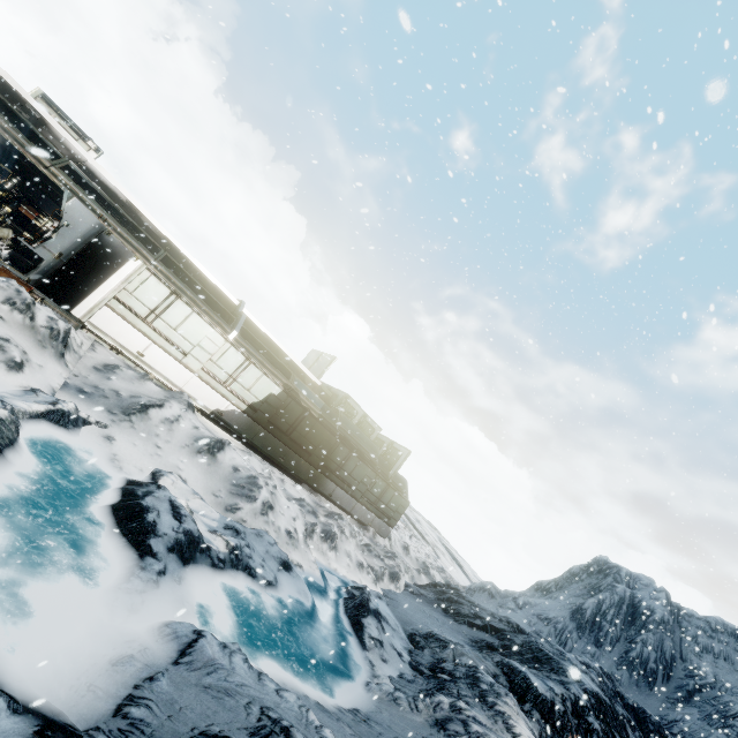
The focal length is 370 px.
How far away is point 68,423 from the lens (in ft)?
23.6

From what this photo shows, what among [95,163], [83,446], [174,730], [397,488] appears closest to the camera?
[174,730]

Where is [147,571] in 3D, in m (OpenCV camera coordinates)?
(-3.00, 2.74, 4.99)

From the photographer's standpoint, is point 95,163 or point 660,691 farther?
point 660,691

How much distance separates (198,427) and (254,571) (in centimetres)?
532

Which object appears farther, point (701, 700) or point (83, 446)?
point (701, 700)

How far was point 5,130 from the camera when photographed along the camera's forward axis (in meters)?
10.4

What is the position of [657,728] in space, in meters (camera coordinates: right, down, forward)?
(13.00, 16.17, 16.61)

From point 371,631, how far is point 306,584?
1980 mm

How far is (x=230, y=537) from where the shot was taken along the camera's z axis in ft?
24.3

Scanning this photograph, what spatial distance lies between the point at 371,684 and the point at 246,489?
562 centimetres

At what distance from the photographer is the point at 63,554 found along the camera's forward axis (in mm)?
4629

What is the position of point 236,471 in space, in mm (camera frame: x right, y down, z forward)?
(-3953, 3055, 11047)

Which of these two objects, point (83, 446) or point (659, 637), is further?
point (659, 637)

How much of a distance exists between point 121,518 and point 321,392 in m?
14.7

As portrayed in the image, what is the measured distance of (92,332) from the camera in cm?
1201

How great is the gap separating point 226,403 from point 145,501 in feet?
29.0

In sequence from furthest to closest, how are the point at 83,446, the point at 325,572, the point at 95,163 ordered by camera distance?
1. the point at 95,163
2. the point at 325,572
3. the point at 83,446

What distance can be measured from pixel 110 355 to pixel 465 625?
54.8 ft

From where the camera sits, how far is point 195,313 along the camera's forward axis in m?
13.6

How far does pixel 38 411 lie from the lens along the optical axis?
6.68 metres

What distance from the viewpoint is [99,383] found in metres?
9.60

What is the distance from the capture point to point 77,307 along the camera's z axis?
11789mm
